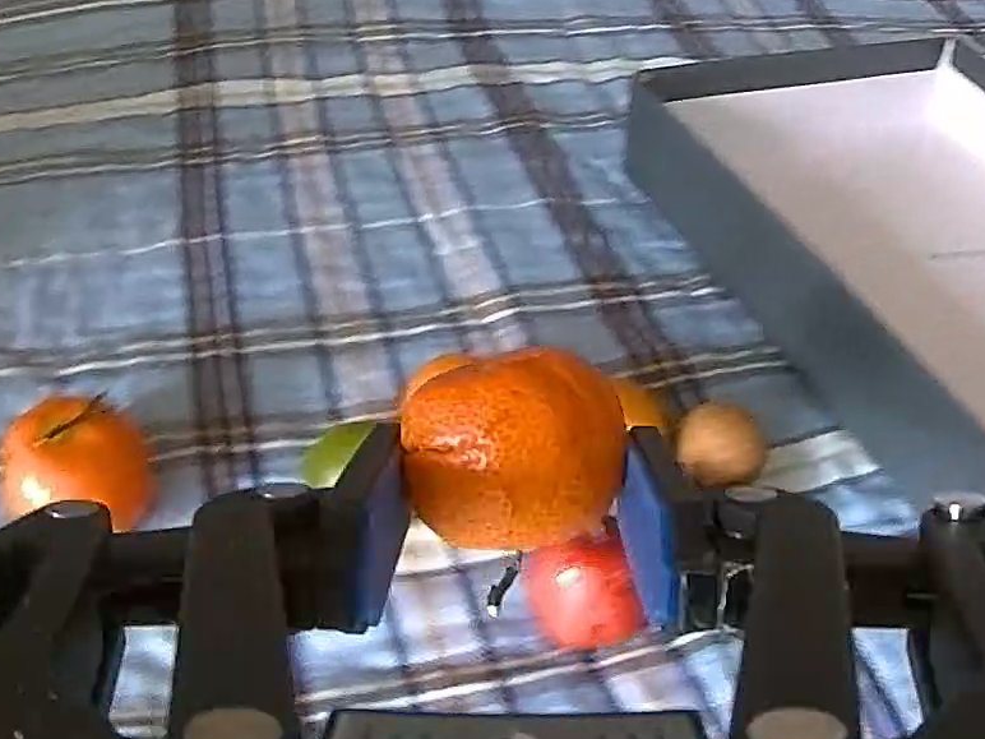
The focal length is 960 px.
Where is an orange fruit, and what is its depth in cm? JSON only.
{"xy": [516, 442], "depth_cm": 13.4}
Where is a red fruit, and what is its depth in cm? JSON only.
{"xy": [579, 586], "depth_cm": 20.0}
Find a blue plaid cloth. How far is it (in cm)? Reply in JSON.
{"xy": [232, 183], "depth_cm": 33.7}
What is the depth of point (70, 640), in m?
0.072
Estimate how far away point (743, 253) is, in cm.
29.3
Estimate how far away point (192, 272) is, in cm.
29.8
